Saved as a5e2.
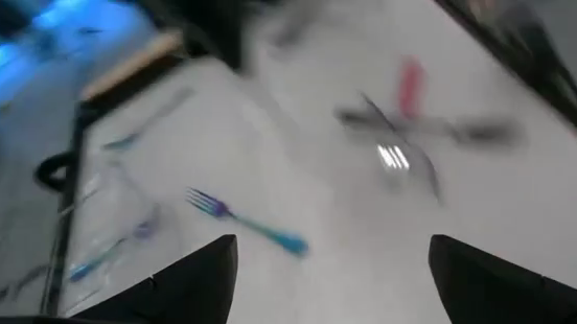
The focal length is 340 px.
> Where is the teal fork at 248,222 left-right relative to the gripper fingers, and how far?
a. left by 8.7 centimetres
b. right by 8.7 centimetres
a.
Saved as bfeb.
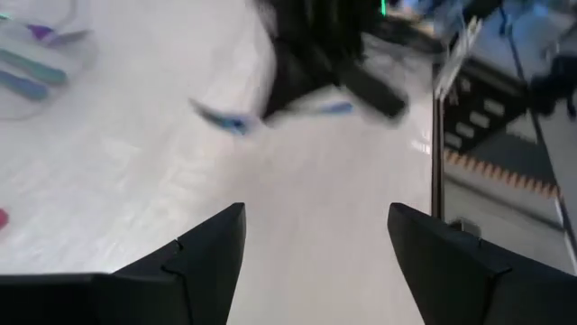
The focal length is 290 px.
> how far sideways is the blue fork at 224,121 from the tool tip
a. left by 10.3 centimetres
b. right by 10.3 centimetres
a.
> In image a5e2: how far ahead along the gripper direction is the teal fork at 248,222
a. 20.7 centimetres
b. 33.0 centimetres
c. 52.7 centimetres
b.
